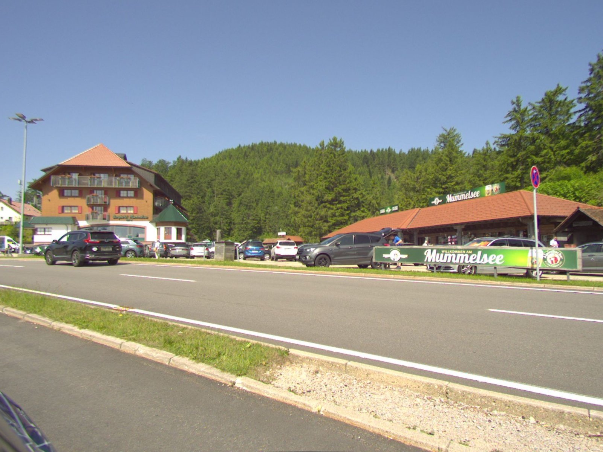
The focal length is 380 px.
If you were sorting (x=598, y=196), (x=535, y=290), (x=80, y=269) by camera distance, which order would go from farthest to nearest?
(x=598, y=196)
(x=80, y=269)
(x=535, y=290)

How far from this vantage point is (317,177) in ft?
250

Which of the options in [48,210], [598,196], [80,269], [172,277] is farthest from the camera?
[48,210]

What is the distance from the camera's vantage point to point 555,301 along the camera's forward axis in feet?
24.2

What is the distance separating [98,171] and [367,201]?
1943 inches

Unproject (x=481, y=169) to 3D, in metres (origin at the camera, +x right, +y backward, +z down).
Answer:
(36.80, -75.61, -11.23)

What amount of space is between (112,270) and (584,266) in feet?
53.3

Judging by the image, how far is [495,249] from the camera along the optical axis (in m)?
10.9

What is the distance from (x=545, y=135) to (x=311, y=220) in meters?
38.8

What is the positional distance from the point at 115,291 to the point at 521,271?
12.8m

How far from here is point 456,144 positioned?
2700 inches

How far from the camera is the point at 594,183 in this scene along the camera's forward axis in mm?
35611

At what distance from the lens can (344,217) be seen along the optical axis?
2663 inches

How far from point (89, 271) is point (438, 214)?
33.0 metres

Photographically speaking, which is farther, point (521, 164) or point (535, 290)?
point (521, 164)

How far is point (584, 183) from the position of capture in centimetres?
3564

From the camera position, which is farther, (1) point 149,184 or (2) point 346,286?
(1) point 149,184

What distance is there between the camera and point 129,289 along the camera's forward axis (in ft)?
31.8

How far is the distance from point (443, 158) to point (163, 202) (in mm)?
51824

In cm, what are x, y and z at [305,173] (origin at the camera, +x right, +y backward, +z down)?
(79, -7611, -1032)

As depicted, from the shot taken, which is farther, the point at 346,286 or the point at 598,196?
the point at 598,196

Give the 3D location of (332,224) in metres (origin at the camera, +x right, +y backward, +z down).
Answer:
(5.27, -63.43, -0.19)

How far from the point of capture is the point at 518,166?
60.1 meters
